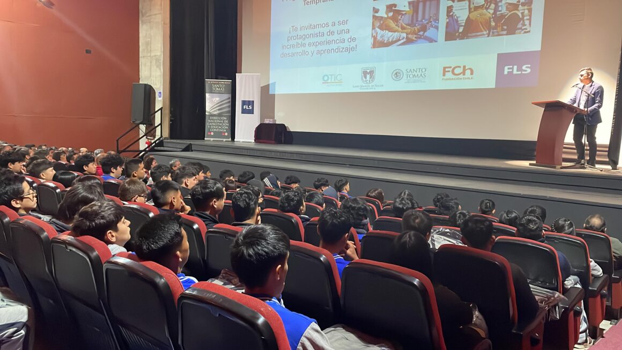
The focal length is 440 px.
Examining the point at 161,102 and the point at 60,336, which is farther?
the point at 161,102

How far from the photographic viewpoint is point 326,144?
9.59m

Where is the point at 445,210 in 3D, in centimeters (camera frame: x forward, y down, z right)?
(417, 33, 126)

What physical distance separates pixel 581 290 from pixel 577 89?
4790 millimetres

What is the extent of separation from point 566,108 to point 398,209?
350cm

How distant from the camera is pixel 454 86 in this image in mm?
7637

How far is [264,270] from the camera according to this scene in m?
1.40

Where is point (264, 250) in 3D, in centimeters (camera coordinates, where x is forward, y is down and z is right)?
(139, 24, -15)

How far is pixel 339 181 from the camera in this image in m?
5.40

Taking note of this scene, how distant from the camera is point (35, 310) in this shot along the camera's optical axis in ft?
6.84

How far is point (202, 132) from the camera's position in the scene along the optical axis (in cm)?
1103

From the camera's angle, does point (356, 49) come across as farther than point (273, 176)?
Yes

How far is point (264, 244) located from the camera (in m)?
1.40

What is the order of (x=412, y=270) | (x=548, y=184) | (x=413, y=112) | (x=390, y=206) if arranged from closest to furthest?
(x=412, y=270), (x=390, y=206), (x=548, y=184), (x=413, y=112)

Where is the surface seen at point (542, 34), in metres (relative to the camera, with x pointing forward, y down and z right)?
(6.82, -2.16, 3.56)

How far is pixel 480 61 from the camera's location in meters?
7.31

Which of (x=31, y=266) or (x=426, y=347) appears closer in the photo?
(x=426, y=347)

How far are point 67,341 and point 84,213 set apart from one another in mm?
565

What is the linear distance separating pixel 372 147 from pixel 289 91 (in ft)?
8.16

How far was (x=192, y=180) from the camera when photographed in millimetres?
4297

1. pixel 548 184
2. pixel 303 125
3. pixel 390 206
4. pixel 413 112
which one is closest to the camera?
pixel 390 206

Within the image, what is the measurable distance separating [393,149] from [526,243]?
20.5 feet

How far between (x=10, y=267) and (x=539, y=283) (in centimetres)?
275
